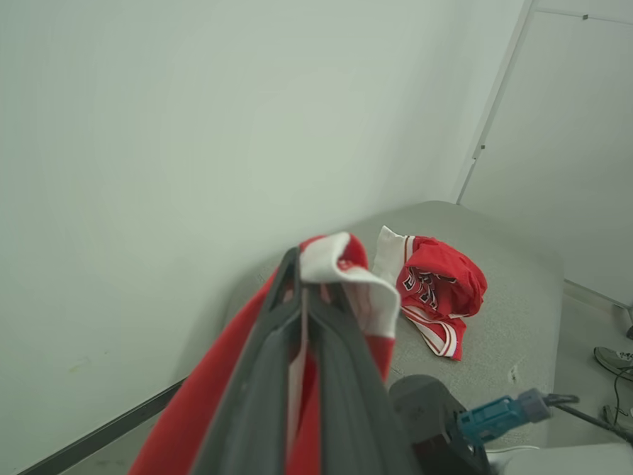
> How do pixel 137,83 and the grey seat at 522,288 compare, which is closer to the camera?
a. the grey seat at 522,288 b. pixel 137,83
b
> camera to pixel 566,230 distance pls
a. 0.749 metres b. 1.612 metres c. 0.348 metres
b
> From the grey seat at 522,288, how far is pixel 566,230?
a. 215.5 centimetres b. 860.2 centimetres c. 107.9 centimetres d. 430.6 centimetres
c
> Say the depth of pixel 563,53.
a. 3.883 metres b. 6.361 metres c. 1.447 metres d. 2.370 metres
c
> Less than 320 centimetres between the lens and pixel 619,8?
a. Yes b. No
a
